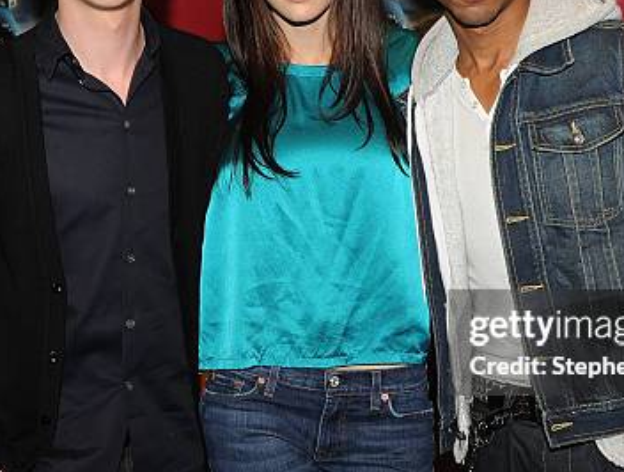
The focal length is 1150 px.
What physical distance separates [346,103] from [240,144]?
19 centimetres

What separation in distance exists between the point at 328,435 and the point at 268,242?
33 centimetres

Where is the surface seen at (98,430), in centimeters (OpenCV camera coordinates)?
(-35, 32, 191)

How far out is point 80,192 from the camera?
1.86 metres

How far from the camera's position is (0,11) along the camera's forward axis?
16.1 ft

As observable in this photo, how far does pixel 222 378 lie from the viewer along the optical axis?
1.92 meters

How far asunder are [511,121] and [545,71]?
101mm

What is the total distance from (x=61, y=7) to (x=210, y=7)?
2.95 m

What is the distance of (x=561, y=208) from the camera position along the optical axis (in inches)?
73.3

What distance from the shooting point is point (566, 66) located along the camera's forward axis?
1.87 m

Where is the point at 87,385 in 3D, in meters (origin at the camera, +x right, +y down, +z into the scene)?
(-0.37, 0.25, 1.91)

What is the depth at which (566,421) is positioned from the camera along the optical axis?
1855 mm

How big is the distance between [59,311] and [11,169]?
0.78 ft

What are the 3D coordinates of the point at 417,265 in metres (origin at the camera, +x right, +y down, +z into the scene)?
(0.18, 0.05, 1.94)

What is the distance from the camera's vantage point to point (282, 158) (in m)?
1.89

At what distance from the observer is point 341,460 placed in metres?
1.89

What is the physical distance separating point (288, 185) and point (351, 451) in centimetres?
45

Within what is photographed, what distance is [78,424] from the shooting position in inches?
75.3
